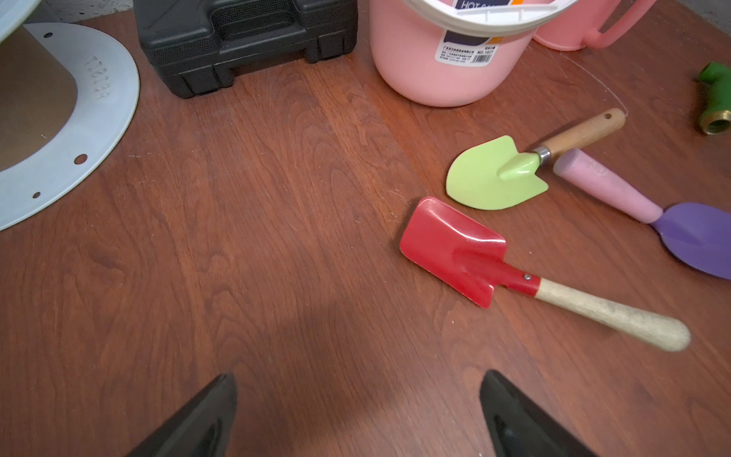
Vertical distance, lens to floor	8.7 inches
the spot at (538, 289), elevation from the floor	0.7 inches
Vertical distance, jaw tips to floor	4.5 inches
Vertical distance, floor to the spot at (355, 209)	0.0 inches
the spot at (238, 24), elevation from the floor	1.6 inches
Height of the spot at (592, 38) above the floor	0.9 inches
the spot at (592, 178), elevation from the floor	1.2 inches
